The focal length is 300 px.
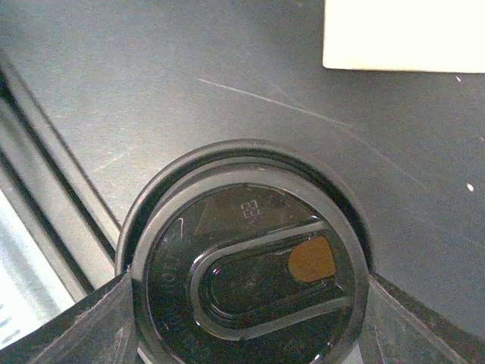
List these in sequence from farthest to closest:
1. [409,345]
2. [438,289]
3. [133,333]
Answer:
[438,289]
[133,333]
[409,345]

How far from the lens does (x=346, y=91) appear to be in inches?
8.57

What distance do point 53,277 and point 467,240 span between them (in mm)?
303

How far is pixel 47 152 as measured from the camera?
0.726ft

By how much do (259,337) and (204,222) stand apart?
0.128 ft

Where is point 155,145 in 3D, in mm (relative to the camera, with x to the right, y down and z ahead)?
(-63, -27, 220)

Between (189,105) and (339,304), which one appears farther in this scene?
(189,105)

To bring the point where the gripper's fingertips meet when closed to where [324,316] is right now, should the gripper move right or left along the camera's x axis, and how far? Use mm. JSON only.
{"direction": "right", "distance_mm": 23}

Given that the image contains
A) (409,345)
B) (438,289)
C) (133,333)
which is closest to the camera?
(409,345)

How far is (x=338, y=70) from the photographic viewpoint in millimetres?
219

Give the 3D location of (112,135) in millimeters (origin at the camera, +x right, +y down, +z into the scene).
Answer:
(-95, -36, 221)

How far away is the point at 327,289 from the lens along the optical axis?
90 millimetres

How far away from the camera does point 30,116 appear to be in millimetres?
223

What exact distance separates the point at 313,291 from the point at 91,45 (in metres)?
0.236

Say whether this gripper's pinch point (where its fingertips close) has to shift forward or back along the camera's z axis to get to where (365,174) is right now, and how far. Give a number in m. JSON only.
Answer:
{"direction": "forward", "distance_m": 0.119}

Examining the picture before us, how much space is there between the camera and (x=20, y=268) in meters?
0.217

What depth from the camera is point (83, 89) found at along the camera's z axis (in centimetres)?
22.3

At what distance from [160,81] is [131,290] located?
0.171m

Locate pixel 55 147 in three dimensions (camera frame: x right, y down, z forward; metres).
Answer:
(-0.139, -0.026, 0.222)

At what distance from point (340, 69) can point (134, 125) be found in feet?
0.521

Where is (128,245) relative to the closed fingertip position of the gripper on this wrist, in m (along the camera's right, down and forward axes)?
(-0.040, -0.012, 0.003)

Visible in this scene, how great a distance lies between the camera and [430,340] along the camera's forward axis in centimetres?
6.0

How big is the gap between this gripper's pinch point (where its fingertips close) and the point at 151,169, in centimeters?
14.7

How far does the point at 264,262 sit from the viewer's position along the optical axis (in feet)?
0.298

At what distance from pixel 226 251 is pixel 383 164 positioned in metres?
0.169

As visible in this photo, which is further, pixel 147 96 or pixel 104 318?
pixel 147 96

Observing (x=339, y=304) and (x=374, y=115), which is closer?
(x=339, y=304)
